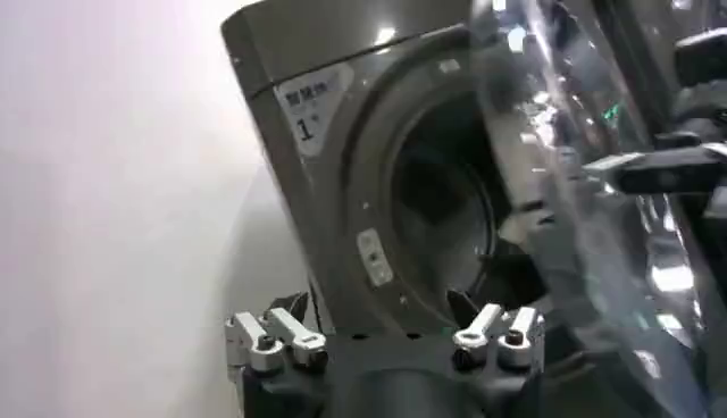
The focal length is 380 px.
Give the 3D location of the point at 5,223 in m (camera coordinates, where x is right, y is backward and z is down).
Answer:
(-1.058, -1.098, 0.027)

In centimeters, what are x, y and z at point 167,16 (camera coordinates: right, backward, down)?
(-67.1, -126.6, -67.2)

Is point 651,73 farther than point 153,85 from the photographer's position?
No

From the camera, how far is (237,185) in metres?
1.26

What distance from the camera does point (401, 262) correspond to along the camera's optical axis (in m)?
0.60

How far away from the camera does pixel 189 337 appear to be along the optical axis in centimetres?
117.6

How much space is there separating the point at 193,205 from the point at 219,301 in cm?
32.6

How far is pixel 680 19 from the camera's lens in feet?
2.42

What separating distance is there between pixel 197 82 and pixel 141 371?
0.94 meters

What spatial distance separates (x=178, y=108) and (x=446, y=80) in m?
0.99

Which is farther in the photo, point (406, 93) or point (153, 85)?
point (153, 85)

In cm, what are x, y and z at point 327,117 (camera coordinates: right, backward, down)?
(-5.7, -57.8, -14.8)

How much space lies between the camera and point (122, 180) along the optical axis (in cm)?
118.2

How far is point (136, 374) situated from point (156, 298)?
228 millimetres

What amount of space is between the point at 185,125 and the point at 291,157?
2.807 ft

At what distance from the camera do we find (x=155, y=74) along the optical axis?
124.0 centimetres

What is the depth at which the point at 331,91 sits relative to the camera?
582mm

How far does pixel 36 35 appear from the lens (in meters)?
1.18

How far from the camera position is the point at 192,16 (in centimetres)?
128.4

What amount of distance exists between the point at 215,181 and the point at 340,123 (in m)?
0.81
